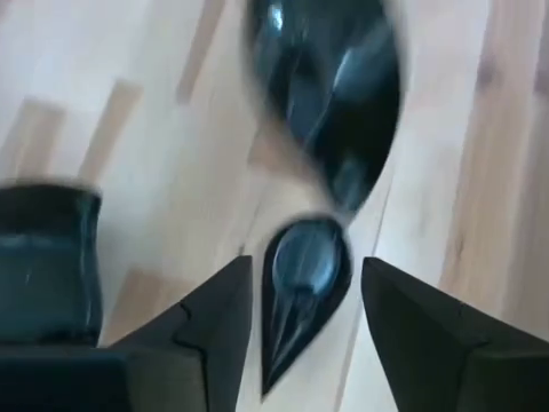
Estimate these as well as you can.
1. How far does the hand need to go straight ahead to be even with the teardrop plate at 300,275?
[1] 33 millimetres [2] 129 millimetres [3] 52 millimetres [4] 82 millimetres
[4] 82 millimetres
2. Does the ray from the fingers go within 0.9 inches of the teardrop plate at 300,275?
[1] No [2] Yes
[1] No
